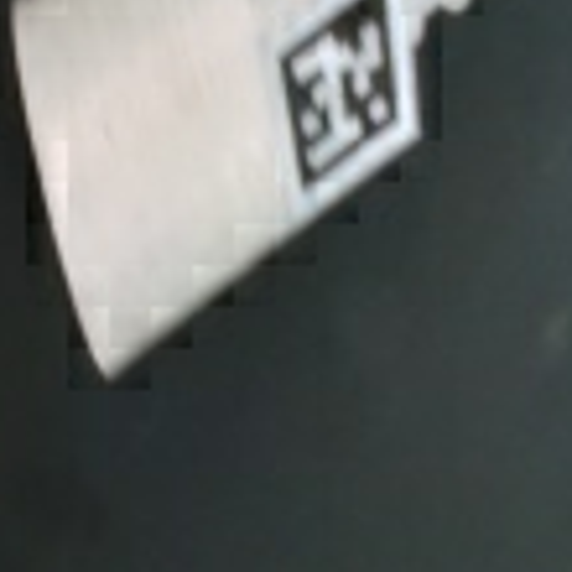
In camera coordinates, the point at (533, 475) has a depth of 20.4 cm.
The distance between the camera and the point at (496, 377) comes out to 19.9 cm.
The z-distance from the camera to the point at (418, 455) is 19.8 cm.
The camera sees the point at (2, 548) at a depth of 18.2 cm.
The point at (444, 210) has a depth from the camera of 19.1 cm.
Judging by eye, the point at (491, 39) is 18.8 cm from the camera.
